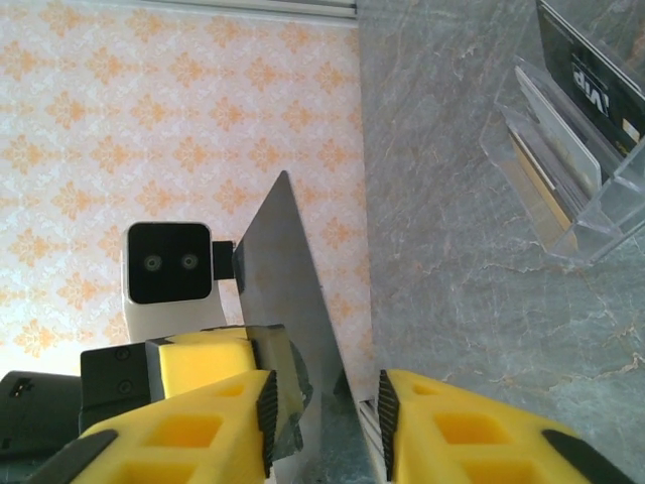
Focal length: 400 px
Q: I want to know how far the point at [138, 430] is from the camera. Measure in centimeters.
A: 6.3
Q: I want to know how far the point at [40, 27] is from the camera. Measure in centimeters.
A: 60.3
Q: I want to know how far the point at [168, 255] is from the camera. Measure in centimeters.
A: 20.5
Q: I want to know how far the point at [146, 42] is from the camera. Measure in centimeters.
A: 63.9
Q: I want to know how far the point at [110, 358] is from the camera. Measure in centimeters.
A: 17.4
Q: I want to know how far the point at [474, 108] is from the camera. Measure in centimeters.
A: 36.4
